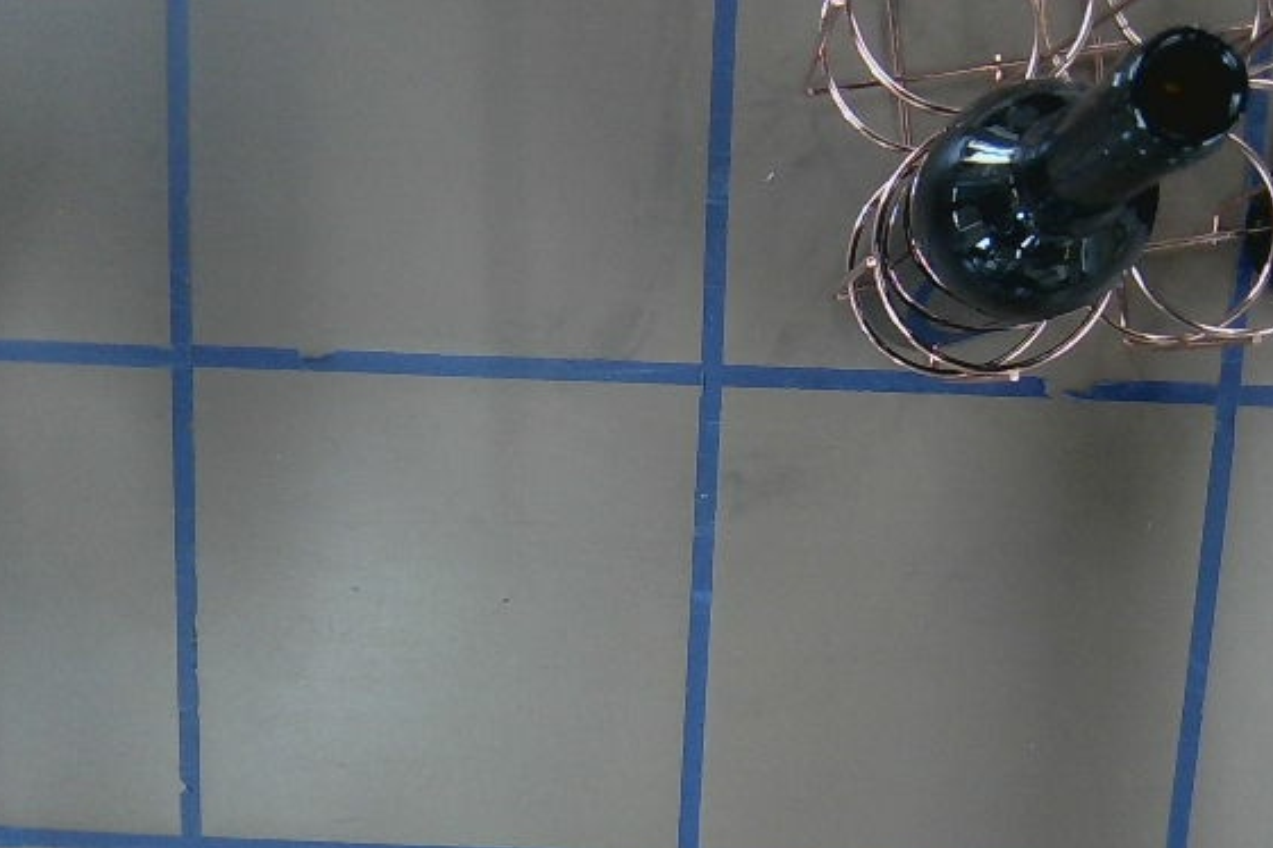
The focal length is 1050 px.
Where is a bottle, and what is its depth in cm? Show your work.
Position in the image: (1031, 196)
Opposite edges: (985, 95), (1154, 217)
Apparent span = √((1154 − 985)² + (217 − 95)²) = 208 px
Real span ≈ 6.2 cm
Depth = focal length × real span ÷ apparent span = 1050 × 6.2 ÷ 208 = 31.3 cm
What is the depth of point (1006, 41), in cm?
46.1
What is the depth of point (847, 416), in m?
0.485
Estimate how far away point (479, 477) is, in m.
0.491
